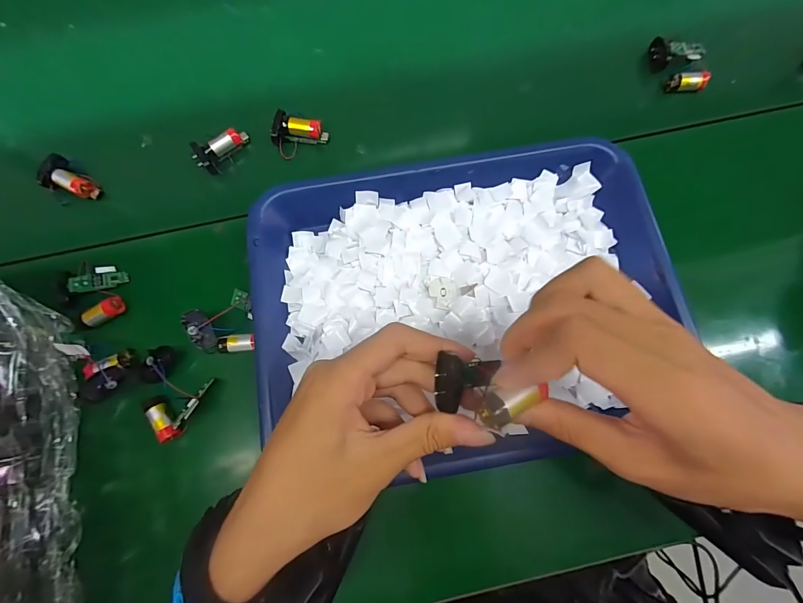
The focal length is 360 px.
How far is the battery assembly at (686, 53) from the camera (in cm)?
37.2
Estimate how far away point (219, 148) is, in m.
0.34
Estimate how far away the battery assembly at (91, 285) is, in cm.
31.4
